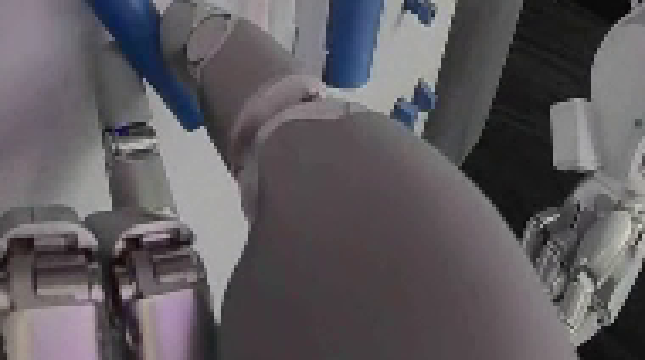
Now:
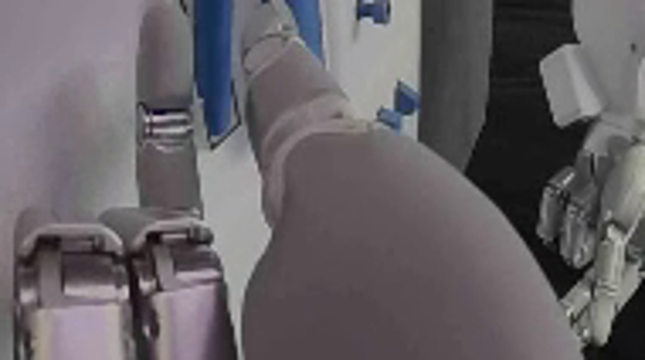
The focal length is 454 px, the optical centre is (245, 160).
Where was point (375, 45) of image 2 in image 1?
[411, 40]
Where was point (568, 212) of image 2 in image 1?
[546, 247]
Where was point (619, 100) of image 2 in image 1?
[614, 165]
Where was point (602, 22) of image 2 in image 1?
[615, 90]
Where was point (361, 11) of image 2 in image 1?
[407, 6]
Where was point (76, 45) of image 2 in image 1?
out of view
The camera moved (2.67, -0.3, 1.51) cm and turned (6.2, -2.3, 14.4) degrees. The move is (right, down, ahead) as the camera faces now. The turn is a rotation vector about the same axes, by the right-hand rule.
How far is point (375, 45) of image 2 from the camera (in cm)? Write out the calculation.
Same point in image 1: (411, 40)
Lens distortion: too large to triangulate
Depth ≈ 30.0 cm
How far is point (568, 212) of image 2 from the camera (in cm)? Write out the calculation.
Same point in image 1: (546, 247)
Lens distortion: too large to triangulate
Depth ≈ 31.5 cm
